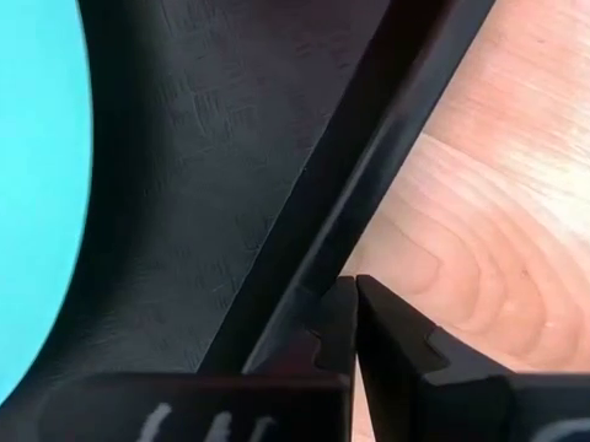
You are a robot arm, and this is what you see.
Does pixel [492, 89] appear deeper in the image than pixel [74, 337]? Answer yes or no. No.
Pixel [138, 249] and pixel [235, 43]: distance? Tell me briefly. Looks like 6.8cm.
How far is pixel [53, 116] to pixel [105, 203]? Tell me briefly. They're about 2.8cm apart.
Where along the depth axis is pixel [53, 116], counting from the camera? Tell me briefly. Maybe 11.2cm.
